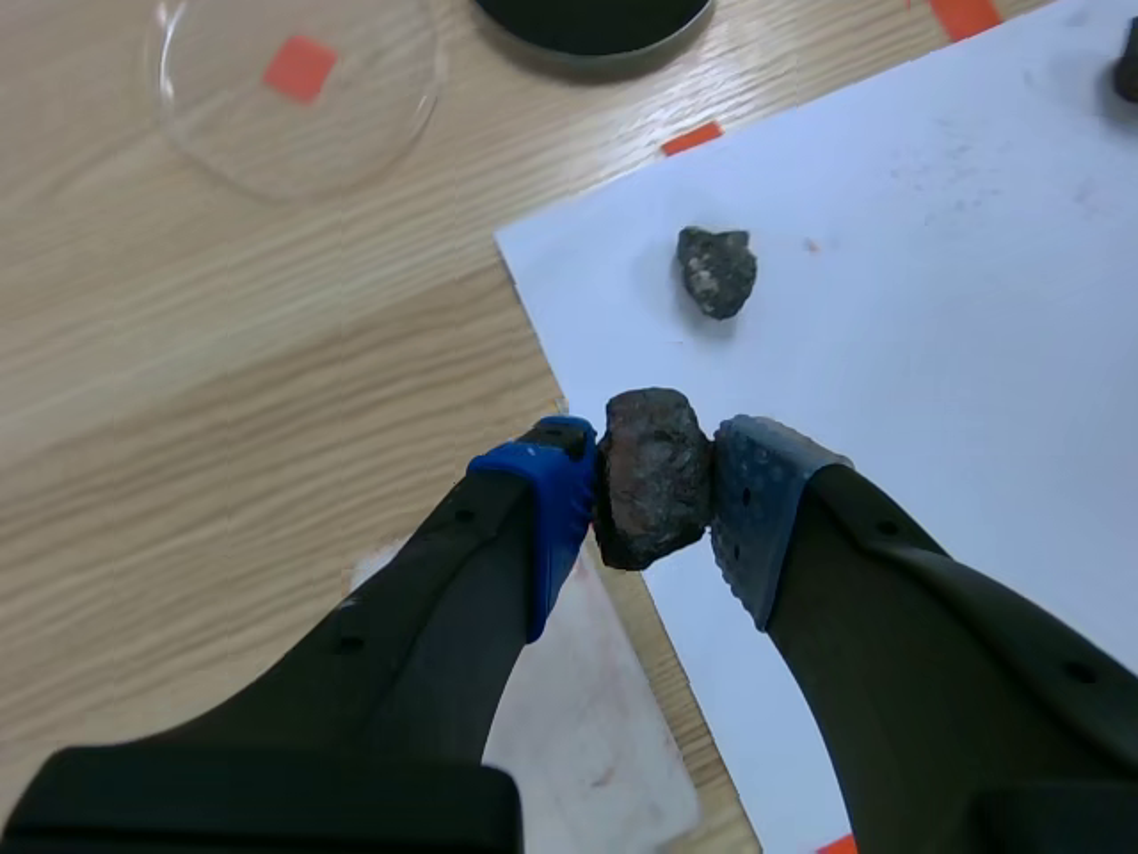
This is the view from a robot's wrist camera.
> How wide is the rough brown-grey mineral located at x=653, y=484 from the gripper's point of view, in centimetres?
2.1 centimetres.
> wondering how long the rough brown-grey mineral located at x=653, y=484 is
(in centimetres)
3.3 centimetres.
> When you look at this photo, can you tell me which of the two, the white paper sheet located at x=937, y=324 or the rough brown-grey mineral located at x=653, y=484, is positioned farther away from the camera that took it?
The white paper sheet.
